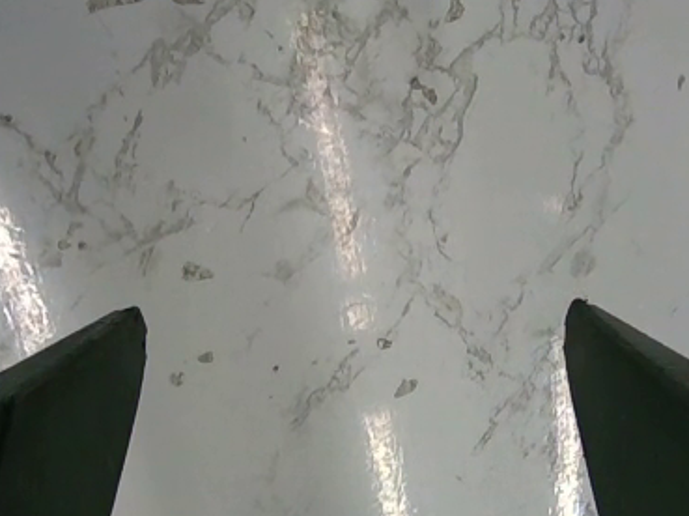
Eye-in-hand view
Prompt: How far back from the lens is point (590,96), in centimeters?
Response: Looks like 28 cm.

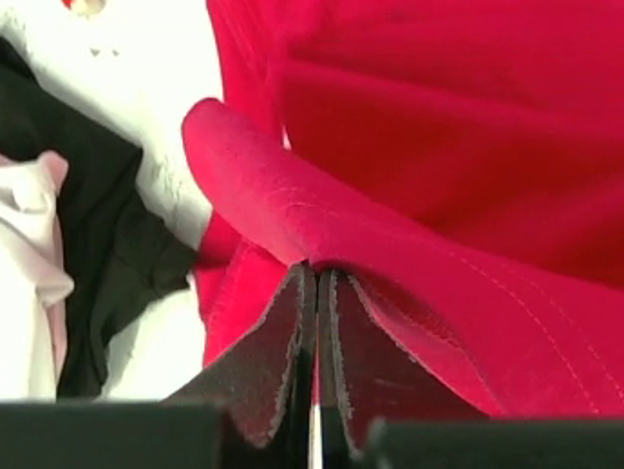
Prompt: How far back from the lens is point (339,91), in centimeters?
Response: Looks like 27 cm.

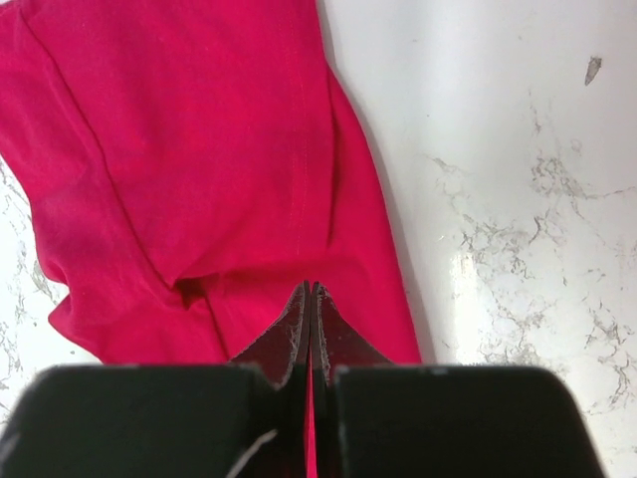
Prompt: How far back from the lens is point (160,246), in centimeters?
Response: Looks like 24 cm.

